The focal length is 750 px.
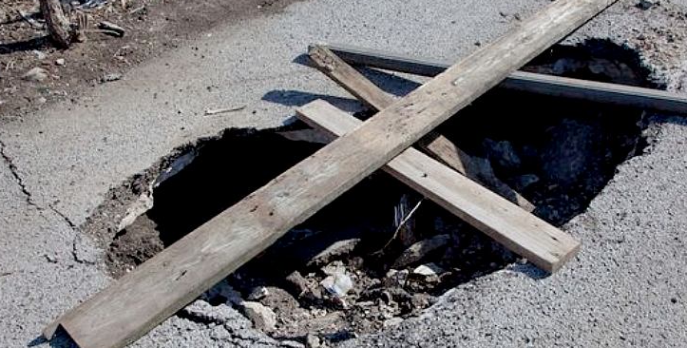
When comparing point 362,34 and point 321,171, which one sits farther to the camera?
point 362,34

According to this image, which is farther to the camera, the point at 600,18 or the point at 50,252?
the point at 600,18

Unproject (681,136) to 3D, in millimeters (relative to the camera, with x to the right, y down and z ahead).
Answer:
(1937, -215, 4266)

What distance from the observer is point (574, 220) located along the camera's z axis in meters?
3.78

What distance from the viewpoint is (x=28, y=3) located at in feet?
22.2

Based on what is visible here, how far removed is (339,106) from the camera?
502 cm

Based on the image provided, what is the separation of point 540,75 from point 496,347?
222 centimetres

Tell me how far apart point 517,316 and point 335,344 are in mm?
821

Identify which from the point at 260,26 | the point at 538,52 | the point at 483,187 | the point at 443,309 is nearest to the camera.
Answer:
the point at 443,309

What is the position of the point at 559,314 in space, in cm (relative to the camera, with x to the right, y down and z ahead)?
(96, 62, 331)

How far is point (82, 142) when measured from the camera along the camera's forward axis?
4.83 m

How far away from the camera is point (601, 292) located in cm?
340

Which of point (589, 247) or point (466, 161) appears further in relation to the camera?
point (466, 161)

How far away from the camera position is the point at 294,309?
4013 mm

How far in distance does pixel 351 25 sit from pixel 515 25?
4.23 ft

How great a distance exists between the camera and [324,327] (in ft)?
12.3

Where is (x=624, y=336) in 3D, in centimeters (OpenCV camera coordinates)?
(121, 70, 321)

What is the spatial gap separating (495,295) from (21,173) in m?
2.97

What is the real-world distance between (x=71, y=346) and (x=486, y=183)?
2.46m

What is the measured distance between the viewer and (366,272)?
4362 millimetres

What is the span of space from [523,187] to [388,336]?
175 cm

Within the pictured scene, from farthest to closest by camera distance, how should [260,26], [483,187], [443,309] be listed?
[260,26]
[483,187]
[443,309]

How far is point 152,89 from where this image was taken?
537 centimetres
